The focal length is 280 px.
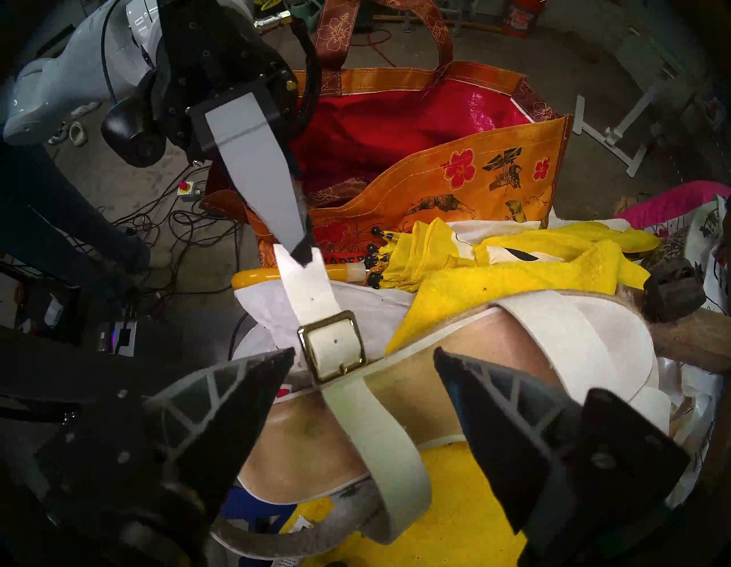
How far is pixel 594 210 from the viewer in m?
1.293

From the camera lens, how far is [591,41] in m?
2.003

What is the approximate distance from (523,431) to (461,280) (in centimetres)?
16.5

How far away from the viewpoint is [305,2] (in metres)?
1.658

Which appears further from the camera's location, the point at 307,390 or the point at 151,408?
the point at 307,390

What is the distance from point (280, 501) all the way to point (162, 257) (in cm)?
136.4

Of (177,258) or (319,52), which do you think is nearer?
(319,52)

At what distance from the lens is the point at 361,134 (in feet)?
1.251

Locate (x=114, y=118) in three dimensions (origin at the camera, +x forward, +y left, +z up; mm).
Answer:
(132, 147, 93)

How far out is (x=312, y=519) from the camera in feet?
0.549

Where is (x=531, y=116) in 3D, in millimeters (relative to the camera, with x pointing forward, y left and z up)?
(325, -220, 207)

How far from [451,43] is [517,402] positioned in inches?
16.91

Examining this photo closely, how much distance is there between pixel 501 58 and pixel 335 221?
237.2cm

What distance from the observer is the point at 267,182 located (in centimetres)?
11.7

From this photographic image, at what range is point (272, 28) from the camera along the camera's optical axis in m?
0.171

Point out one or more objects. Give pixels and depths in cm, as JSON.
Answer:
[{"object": "gold metal buckle", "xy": [332, 347], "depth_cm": 11.9}]

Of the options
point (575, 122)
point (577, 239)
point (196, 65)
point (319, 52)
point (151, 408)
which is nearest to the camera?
point (151, 408)

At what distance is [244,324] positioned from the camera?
1.045 m
